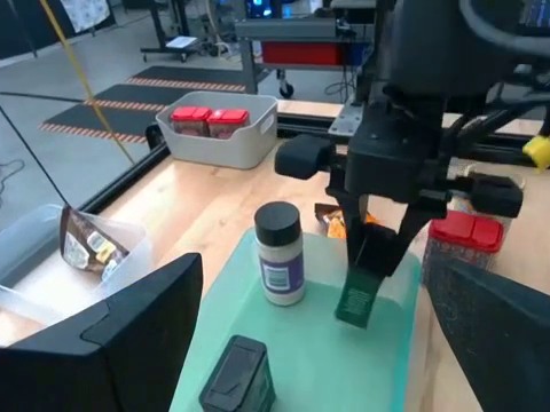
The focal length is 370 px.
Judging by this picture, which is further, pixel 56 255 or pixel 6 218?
pixel 6 218

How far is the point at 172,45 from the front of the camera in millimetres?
4282

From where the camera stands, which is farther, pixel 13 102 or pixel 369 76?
pixel 13 102

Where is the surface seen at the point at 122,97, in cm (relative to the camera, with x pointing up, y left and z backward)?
(100.2, 141.7, -344.2)

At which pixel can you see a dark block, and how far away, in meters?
(359, 300), 0.324 meters

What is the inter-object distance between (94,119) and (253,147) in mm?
2936

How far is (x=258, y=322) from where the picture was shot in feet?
1.296

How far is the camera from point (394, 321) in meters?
0.379

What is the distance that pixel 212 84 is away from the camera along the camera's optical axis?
352.2 centimetres

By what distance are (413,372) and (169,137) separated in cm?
53.3

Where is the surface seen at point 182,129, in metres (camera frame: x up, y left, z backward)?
(0.134, 0.163, -0.657)

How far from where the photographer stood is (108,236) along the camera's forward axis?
44.7 centimetres

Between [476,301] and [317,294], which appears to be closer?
[476,301]

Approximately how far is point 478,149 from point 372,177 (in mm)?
466

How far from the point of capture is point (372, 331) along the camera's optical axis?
0.373 m

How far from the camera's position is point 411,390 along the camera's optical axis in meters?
0.323

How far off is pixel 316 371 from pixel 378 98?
0.247m

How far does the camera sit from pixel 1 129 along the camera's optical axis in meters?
3.097
